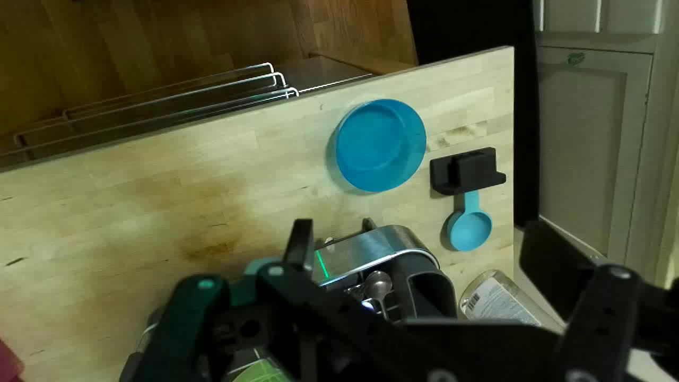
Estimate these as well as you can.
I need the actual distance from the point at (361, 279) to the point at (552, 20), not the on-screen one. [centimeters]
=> 80.7 cm
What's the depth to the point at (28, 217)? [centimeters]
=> 45.0 cm
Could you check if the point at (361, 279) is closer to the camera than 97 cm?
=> yes
